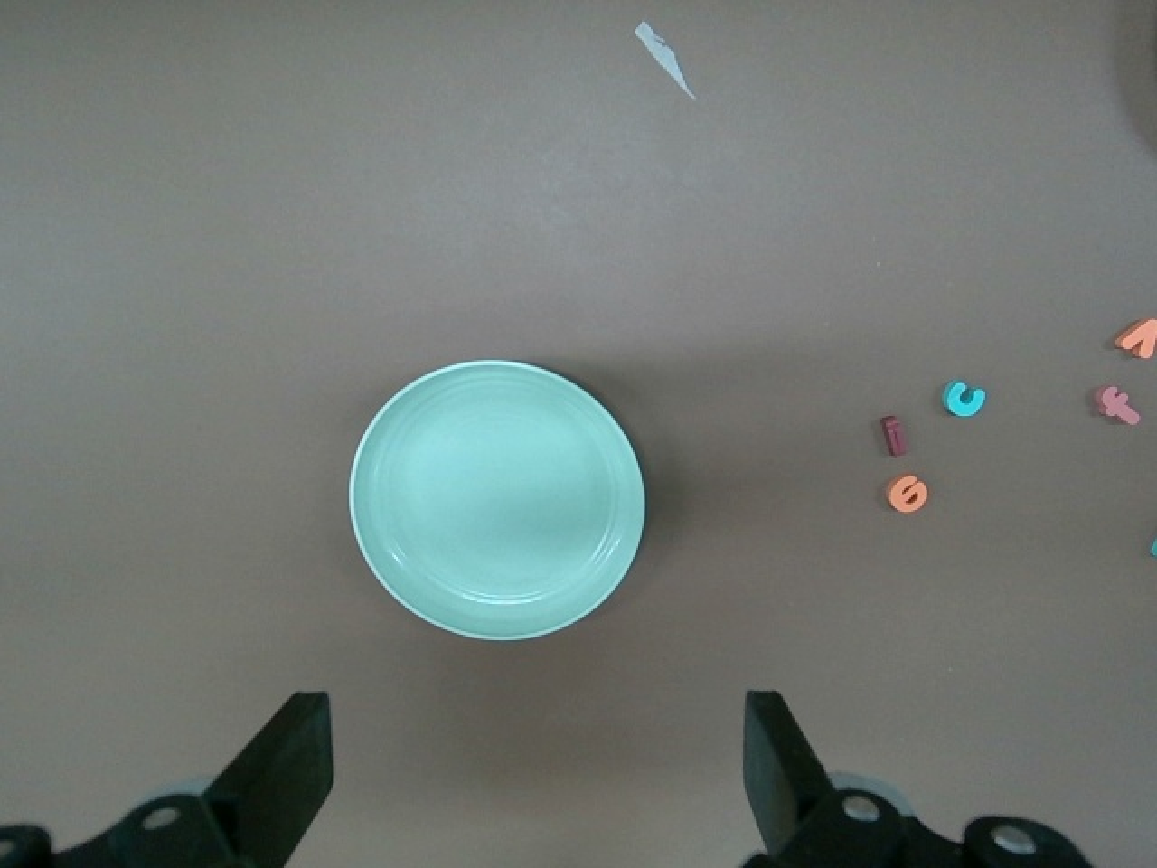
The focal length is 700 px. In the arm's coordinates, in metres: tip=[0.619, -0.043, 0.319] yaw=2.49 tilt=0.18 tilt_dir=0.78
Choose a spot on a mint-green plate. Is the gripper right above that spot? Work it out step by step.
Mint-green plate: at (496, 480)
Where the gripper would land: (579, 410)
Error right in the image ≈ -0.059 m
Error up in the image ≈ -0.050 m
Image right, in the arm's axes = (cos(yaw), sin(yaw)) = (cos(2.49), sin(2.49)) = (-0.795, 0.606)
Image up, in the arm's axes = (-sin(yaw), cos(yaw)) = (-0.606, -0.795)
Move = error right · image right + error up · image up = -0.059 · (-0.795, 0.606) + (-0.050) · (-0.606, -0.795) = (0.077, 0.004) m
New position = tip + move = (0.619, -0.043) + (0.077, 0.004) = (0.696, -0.039) m
Distance to move = √(0.077² + 0.004²) = 0.077 m
Lined up (within 0.02 m)? 0.077 ≥ 0.02, so no
